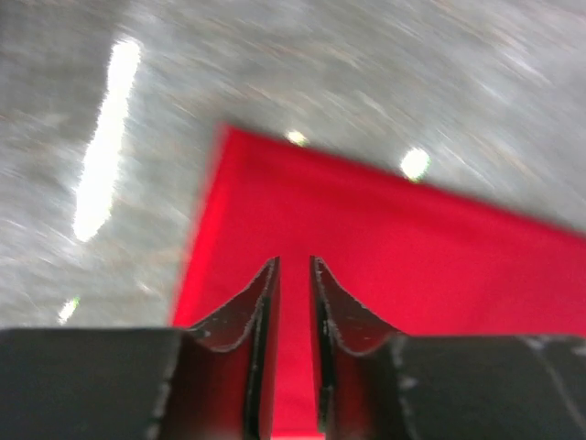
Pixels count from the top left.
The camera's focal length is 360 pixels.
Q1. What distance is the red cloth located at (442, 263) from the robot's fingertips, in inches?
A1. Estimated at 5.3 in.

